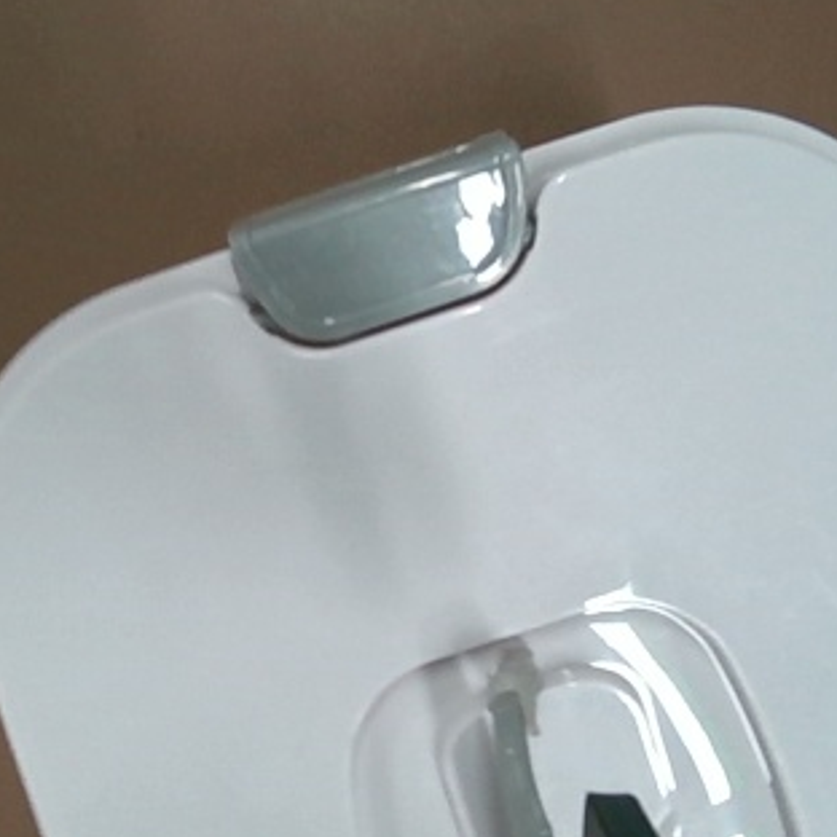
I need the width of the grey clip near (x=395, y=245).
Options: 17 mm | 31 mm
31 mm
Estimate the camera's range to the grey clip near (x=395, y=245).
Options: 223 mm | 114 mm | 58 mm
223 mm
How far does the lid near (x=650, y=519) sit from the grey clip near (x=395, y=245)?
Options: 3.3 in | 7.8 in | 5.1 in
3.3 in
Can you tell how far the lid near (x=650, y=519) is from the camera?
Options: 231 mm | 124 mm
231 mm
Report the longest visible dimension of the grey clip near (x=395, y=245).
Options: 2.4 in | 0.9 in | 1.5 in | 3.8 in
2.4 in
